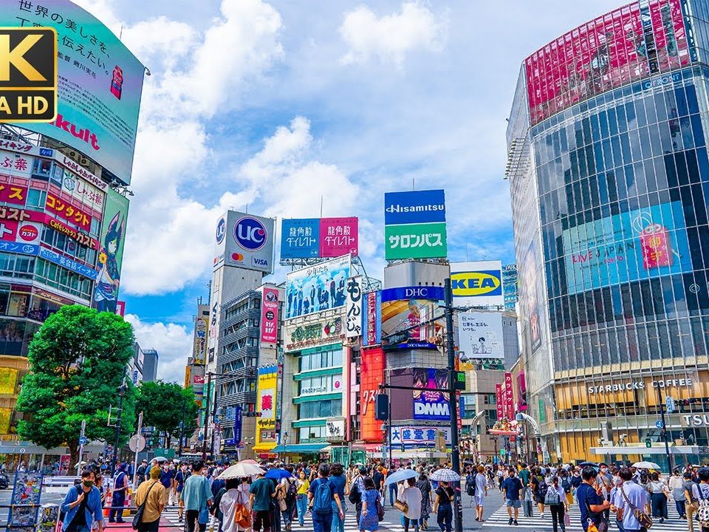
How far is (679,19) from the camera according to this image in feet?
180

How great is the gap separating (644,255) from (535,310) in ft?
48.4

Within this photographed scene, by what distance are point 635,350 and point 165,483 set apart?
1763 inches

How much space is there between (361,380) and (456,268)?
18494 mm

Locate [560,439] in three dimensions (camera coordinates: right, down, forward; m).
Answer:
(19.77, 16.59, 54.71)

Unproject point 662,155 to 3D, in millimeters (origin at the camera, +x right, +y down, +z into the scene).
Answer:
(28569, -10245, 53063)

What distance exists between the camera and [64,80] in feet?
174

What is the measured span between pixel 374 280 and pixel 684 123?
3501 cm

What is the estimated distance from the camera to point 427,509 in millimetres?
17467

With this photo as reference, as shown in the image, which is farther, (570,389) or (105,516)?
(570,389)

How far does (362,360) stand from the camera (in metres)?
61.8

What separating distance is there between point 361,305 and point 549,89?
31.2m

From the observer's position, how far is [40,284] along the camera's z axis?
47.8 m

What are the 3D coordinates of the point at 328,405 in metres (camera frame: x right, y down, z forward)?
(-2.97, 15.79, 64.75)

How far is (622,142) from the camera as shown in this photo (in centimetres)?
5556

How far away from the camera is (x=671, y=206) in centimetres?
5178

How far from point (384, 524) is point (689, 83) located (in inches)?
2047

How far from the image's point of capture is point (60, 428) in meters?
35.5

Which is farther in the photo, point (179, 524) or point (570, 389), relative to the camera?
point (570, 389)

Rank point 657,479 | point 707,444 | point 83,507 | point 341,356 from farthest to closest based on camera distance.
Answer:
1. point 341,356
2. point 707,444
3. point 657,479
4. point 83,507

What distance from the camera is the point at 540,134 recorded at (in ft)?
207

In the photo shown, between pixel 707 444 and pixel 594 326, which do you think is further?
pixel 594 326

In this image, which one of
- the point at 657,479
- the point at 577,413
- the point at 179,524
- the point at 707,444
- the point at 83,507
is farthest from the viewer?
the point at 577,413
